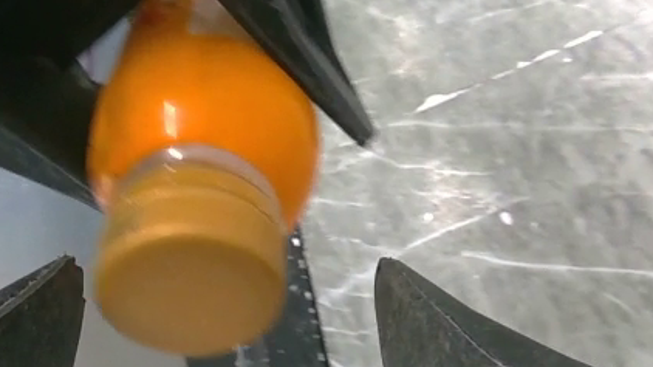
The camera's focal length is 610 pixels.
Query: If a crop mistakenly cut the stubby orange bottle near [201, 152] out of the photo, which half was removed, right or left?
A. left B. right
Result: A
Query: Suppose a sheet of paper hides the photo's left half. Would most of the stubby orange bottle near [201, 152] be hidden?
A. yes B. no
Result: A
